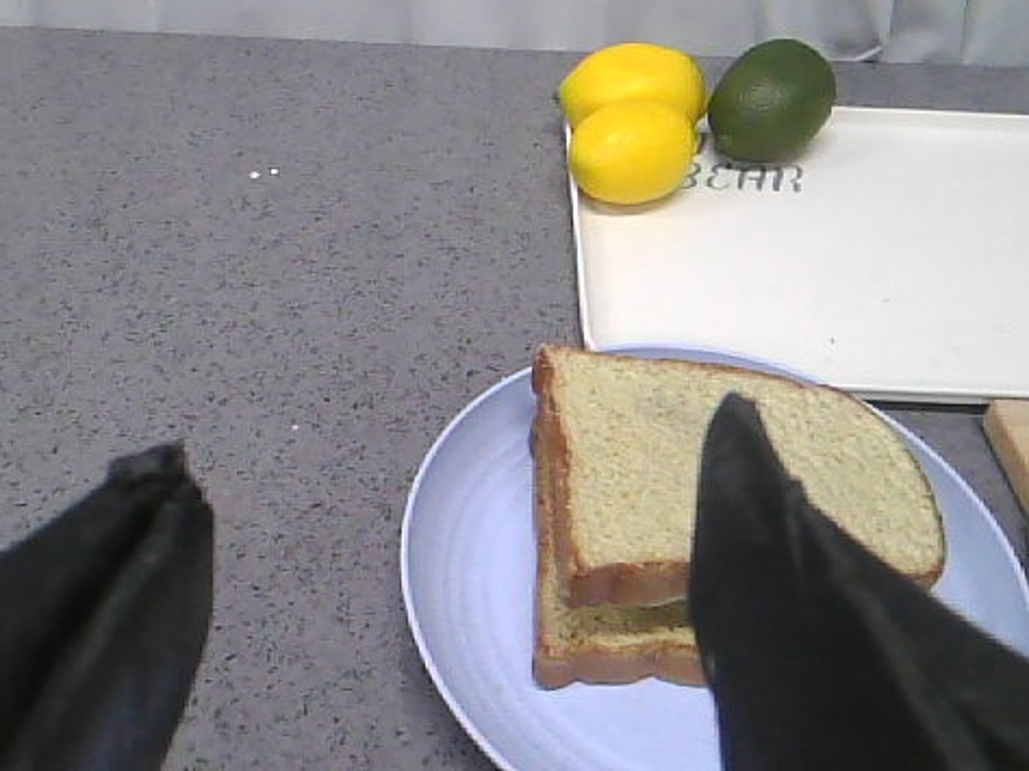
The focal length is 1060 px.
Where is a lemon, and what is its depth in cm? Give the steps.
Position in the image: (634, 146)
Opposite edges: (569, 152), (695, 152)
Apparent span = 695 - 569 = 126 px
Actual span ≈ 7.1 cm
Distance from the camera = focal length * actual span / apparent span = 1060 * 7.1 / 126 = 59.7 cm
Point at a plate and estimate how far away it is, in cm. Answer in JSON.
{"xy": [619, 761], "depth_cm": 35.4}
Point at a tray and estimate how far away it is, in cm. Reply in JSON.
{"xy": [934, 255], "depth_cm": 58.3}
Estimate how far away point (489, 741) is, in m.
0.333
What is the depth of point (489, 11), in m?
0.755
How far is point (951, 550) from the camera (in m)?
0.407
